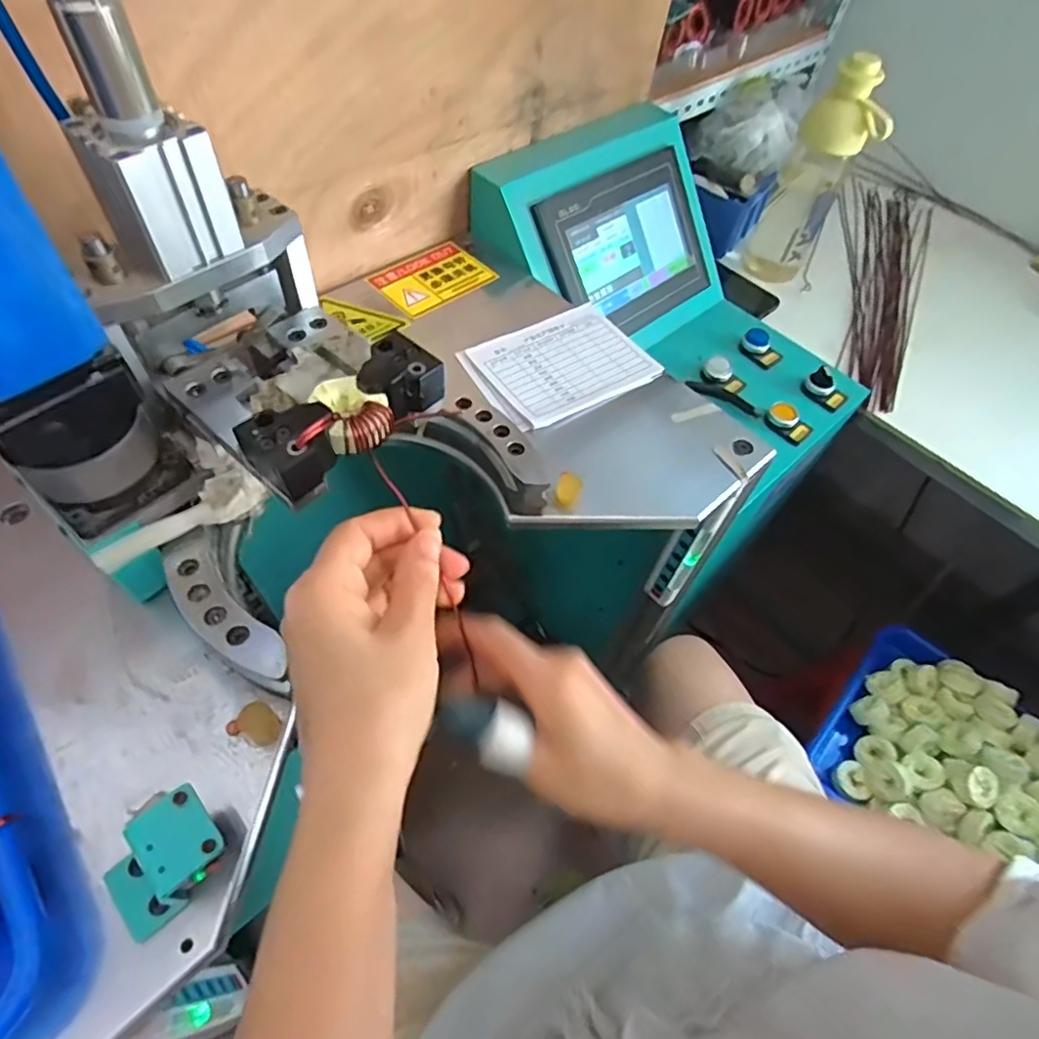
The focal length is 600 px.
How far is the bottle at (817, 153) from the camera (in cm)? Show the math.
Opposite edges: (883, 66), (749, 273)
Actual span ≈ 28.7 cm
Span in pixels = √((883 − 749)² + (273 − 66)²) = 247 px
Distance from the camera = focal length × actual span / span in pixels = 600 × 28.7 / 247 = 69.7 cm
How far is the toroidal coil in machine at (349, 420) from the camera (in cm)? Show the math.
Opposite edges: (334, 378), (371, 449)
Actual span ≈ 3.8 cm
Span in pixels = √((371 − 334)² + (449 − 378)²) = 80 px
Distance from the camera = focal length × actual span / span in pixels = 600 × 3.8 / 80 = 28.5 cm
